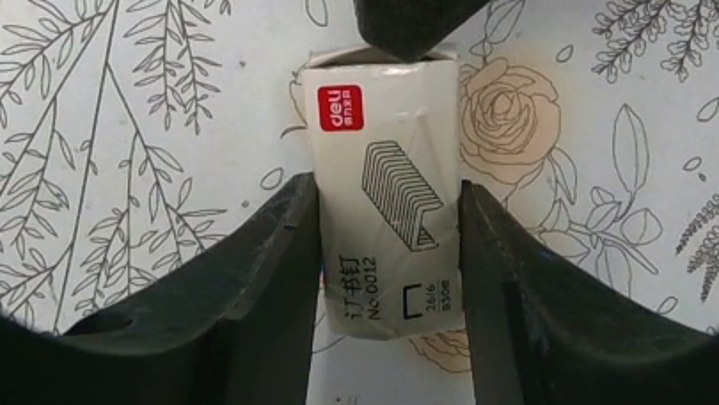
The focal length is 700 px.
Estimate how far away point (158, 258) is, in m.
0.158
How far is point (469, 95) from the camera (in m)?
0.158
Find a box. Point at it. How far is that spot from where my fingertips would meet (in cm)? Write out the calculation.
Where the fingertips would meet: pixel (391, 195), depth: about 14.9 cm
Box: pixel (382, 118), depth: about 12.9 cm
Ahead = object depth - fingertip depth = 12.9 - 14.9 = -2.0 cm
Right of the fingertips: about -0.1 cm
Down from the fingertips: about -1.7 cm
Straight-line distance = sqrt(ahead^2 + right^2 + down^2) = sqrt((-2.0)^2 + (-0.1)^2 + (-1.7)^2) = 2.6 cm
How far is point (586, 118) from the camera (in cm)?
16.0
